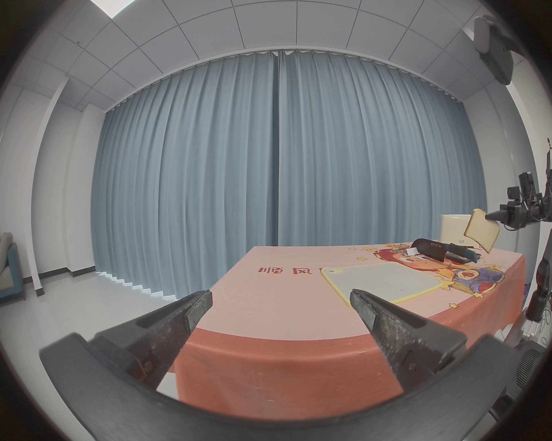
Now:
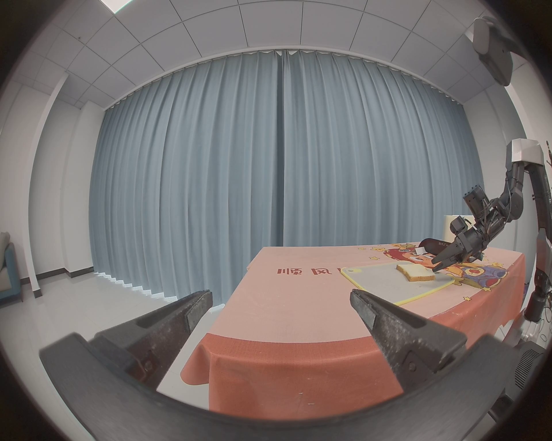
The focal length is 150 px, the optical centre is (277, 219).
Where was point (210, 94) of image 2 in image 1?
[207, 95]
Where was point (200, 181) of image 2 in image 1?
[197, 182]
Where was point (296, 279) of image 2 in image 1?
[277, 278]
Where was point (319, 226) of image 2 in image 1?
[314, 226]
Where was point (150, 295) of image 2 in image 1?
[149, 294]
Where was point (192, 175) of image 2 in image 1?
[189, 176]
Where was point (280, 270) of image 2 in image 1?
[262, 269]
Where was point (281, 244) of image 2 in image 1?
[275, 243]
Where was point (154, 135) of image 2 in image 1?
[153, 136]
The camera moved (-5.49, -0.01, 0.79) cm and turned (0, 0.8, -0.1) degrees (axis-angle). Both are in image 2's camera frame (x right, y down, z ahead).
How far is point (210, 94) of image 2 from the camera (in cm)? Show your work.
Same point in image 1: (207, 95)
Lens distortion: too large to triangulate
Depth: about 118.4 cm
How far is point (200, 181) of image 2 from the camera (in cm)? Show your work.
Same point in image 1: (197, 182)
Lens distortion: too large to triangulate
Depth: about 122.1 cm
